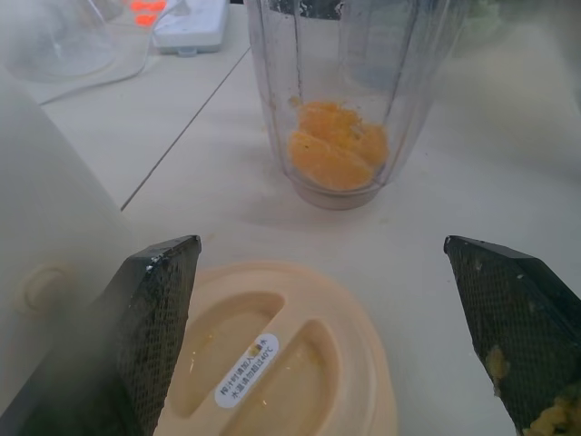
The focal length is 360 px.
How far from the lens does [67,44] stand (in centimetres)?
45.8

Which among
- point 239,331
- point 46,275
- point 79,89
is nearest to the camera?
point 46,275

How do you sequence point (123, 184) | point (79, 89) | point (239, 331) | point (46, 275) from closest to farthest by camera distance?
1. point (46, 275)
2. point (239, 331)
3. point (123, 184)
4. point (79, 89)

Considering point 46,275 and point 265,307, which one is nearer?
point 46,275

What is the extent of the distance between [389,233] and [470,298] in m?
0.168

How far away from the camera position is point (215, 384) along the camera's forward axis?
0.167 metres

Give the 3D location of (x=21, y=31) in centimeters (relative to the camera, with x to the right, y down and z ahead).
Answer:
(-31.6, -22.1, 42.4)

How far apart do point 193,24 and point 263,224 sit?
340 mm

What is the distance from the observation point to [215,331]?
18.8cm

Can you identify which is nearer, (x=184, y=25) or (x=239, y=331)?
(x=239, y=331)

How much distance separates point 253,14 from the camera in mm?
175

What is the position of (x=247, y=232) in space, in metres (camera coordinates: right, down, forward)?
(-0.030, 0.010, 0.259)

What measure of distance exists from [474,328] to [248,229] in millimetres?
191

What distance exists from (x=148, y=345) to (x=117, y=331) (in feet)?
0.034

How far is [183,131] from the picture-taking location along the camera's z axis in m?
0.350

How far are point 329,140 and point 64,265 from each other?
152 mm

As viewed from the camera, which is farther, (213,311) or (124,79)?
(124,79)

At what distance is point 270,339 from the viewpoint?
0.563ft

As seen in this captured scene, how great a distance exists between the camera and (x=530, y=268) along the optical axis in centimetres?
7.0

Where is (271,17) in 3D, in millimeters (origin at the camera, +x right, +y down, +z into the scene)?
(-8, -93, 167)

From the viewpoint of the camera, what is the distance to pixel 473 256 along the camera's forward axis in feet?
0.277

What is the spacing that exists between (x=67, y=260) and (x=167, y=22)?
0.433 m

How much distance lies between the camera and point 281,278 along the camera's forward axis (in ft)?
0.663
